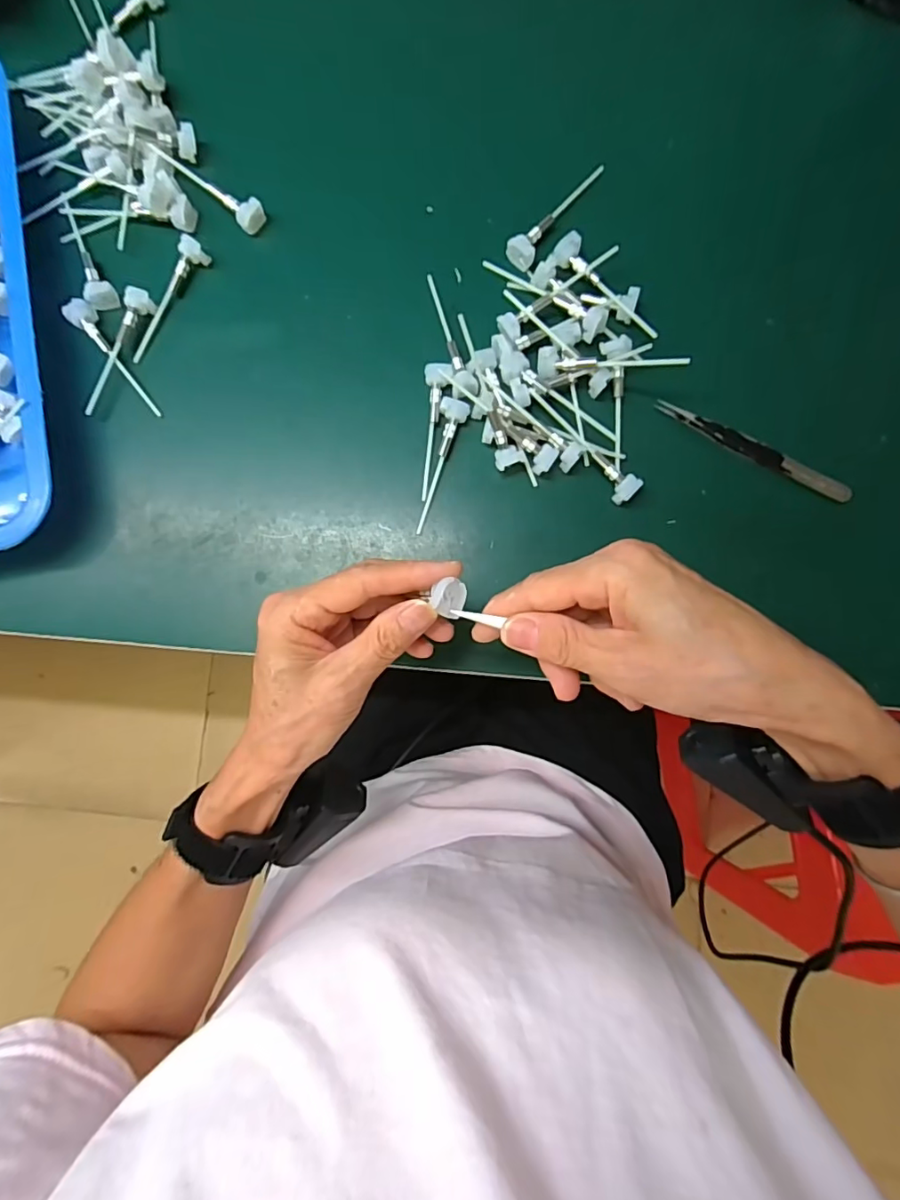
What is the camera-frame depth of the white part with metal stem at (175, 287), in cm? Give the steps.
Edges: (190, 235), (138, 364)
True span parallel to the image plane: about 9.1 cm
Span in pixels = sqrt((190 - 138)^2 + (364 - 235)^2) = 139 px
Focal length: about 530 px
Distance = focal length * true span / span in pixels = 530 * 9.1 / 139 = 34.7 cm
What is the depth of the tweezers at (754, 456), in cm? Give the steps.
Edges: (656, 402), (851, 499)
True span parallel to the image plane: about 13.6 cm
Span in pixels = sqrt((851 - 656)^2 + (499 - 402)^2) = 218 px
Distance = focal length * true span / span in pixels = 530 * 13.6 / 218 = 33.1 cm
